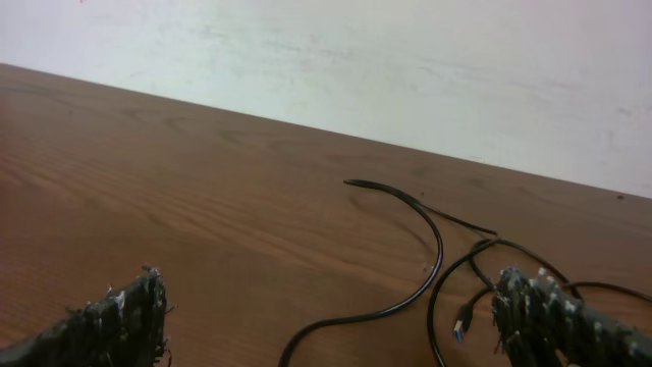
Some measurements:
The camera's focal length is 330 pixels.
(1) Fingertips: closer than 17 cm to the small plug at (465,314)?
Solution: Nope.
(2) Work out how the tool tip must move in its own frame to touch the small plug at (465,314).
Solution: 12.8 cm right / 16.1 cm down / 15.0 cm forward.
